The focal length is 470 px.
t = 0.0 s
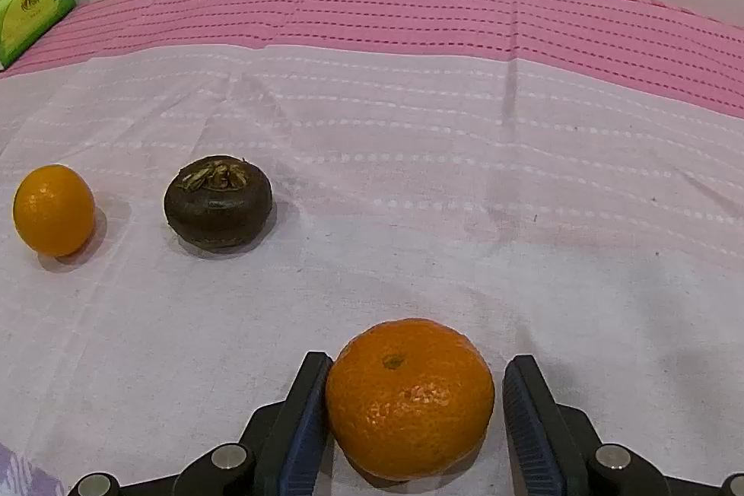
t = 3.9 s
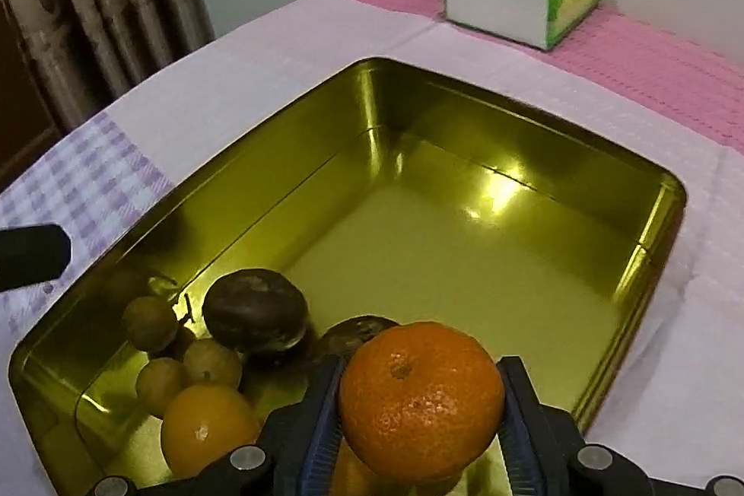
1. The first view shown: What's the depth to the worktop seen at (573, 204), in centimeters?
About 16.5 centimeters.
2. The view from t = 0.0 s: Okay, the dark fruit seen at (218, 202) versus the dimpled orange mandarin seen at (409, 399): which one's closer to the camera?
The dimpled orange mandarin.
